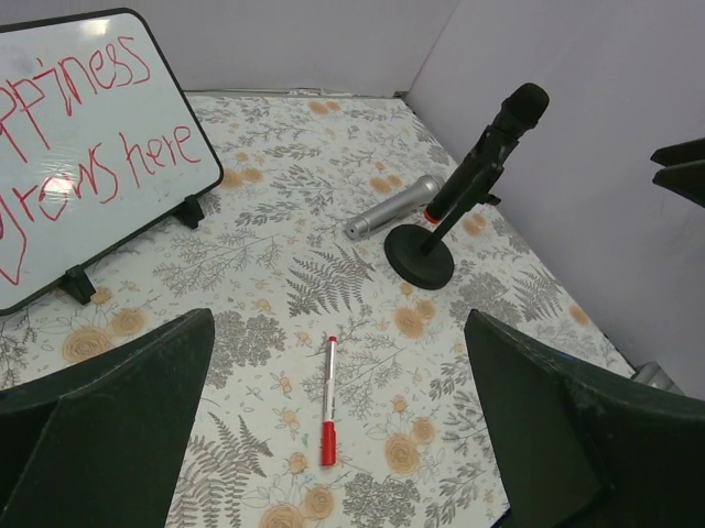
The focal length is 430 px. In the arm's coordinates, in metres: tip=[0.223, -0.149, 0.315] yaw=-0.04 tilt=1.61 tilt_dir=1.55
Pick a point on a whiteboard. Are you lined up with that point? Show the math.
Whiteboard: at (106, 149)
Spot straight below the gripper: (192, 510)
Offset right in the image ≈ -0.171 m
Offset up in the image ≈ 0.294 m
Image right, in the arm's axes = (cos(yaw), sin(yaw)) = (cos(-0.04), sin(-0.04)) = (0.999, -0.040)
Image up, in the arm's axes = (-sin(yaw), cos(yaw)) = (0.040, 0.999)
Move = offset right × image right + offset up × image up = -0.171 × (0.999, -0.040) + 0.294 × (0.040, 0.999) = (-0.159, 0.301) m
New position = tip + move = (0.223, -0.149) + (-0.159, 0.301) = (0.064, 0.152) m
Length of the move = √((-0.159)² + 0.301²) = 0.340 m
Lined up (within 0.02 m)? 0.340 ≥ 0.02, so no
